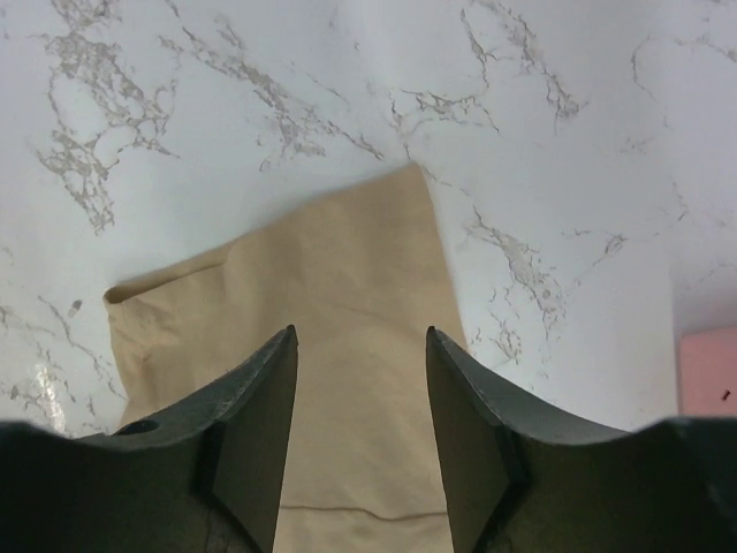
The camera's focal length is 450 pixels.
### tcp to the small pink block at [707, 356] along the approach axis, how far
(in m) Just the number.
0.031

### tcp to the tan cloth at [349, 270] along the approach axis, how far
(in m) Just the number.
0.071

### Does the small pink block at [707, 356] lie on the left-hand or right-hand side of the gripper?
right

